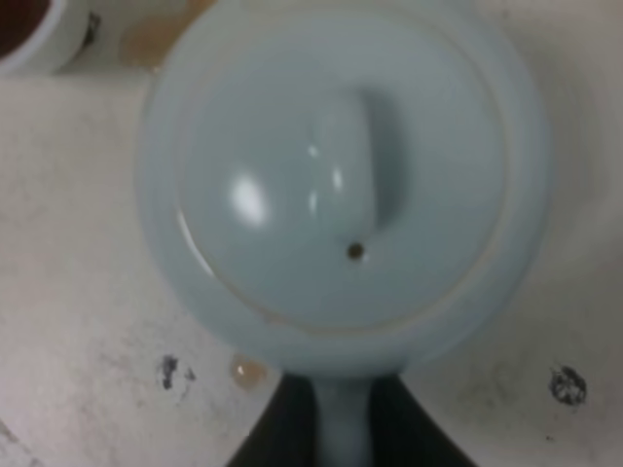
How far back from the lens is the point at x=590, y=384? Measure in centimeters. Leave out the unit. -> 15.8
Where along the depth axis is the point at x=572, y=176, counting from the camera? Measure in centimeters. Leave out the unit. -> 16.0
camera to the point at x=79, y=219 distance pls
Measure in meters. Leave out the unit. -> 0.167
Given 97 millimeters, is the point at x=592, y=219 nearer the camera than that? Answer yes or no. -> No.
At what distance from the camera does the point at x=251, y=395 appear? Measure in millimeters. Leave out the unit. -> 163
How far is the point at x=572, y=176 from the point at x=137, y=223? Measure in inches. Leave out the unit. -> 4.7
